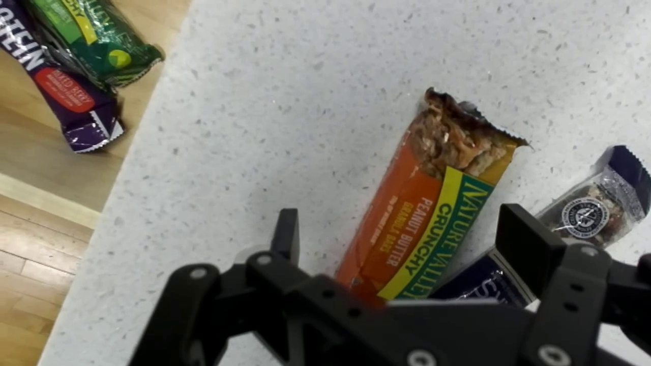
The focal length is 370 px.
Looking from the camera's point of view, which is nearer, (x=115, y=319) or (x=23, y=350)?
(x=115, y=319)

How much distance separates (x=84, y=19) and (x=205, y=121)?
0.167 meters

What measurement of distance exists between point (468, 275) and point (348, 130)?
3.94 inches

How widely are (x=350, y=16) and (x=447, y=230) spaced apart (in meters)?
0.099

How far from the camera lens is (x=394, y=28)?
156mm

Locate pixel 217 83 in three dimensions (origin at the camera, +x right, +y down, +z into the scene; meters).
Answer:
(-0.046, -0.039, 0.154)

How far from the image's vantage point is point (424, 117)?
0.154m

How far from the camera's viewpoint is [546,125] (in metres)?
0.180

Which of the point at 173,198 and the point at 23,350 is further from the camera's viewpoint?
the point at 23,350

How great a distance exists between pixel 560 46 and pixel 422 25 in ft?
0.217

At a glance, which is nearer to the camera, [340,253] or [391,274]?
[391,274]

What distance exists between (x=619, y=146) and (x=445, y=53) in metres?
0.105

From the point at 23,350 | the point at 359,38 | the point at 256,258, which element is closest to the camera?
the point at 256,258

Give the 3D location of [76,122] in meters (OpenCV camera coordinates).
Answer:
(-0.188, -0.042, 0.277)

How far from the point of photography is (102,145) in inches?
11.40

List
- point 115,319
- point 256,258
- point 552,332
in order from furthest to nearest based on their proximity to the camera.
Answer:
point 115,319 → point 256,258 → point 552,332

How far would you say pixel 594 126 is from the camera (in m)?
0.184

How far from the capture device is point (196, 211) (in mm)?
171

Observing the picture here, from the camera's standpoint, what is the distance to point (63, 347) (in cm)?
18.5

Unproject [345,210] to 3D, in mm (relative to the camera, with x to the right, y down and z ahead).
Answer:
(8, 16, 181)

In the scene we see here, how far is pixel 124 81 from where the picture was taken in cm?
28.5

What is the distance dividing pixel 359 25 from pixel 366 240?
0.301 feet

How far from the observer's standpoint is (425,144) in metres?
0.151
